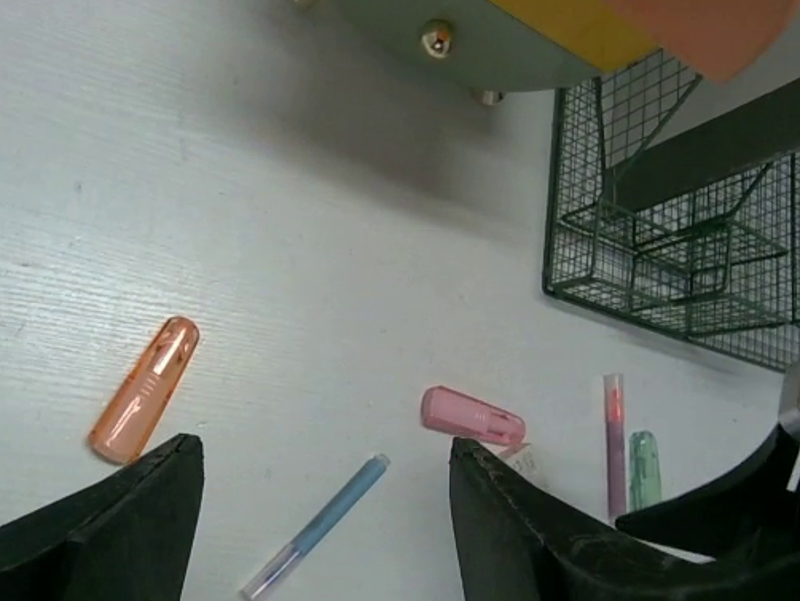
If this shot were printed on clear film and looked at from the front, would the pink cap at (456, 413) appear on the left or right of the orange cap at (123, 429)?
Right.
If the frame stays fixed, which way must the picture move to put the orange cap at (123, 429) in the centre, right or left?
Right.
